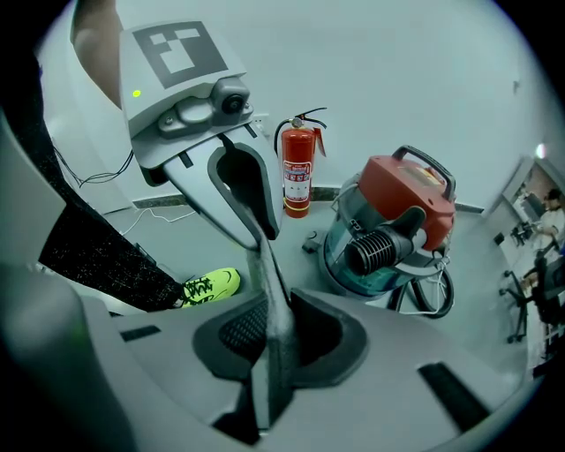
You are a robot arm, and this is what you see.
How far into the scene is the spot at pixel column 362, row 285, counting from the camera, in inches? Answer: 12.7
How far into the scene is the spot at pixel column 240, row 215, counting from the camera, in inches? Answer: 4.0
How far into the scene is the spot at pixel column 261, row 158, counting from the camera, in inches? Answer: 4.6
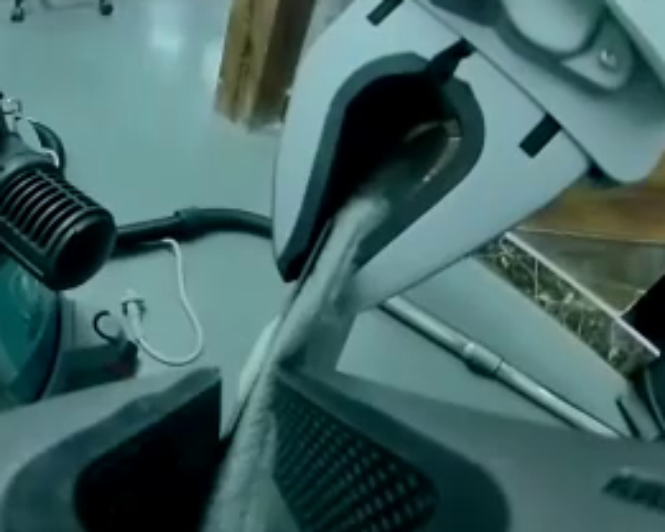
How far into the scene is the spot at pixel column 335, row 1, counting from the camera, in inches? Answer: 117.6
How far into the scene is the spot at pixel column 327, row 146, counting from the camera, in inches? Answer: 5.2
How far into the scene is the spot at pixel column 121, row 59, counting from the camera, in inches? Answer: 41.2
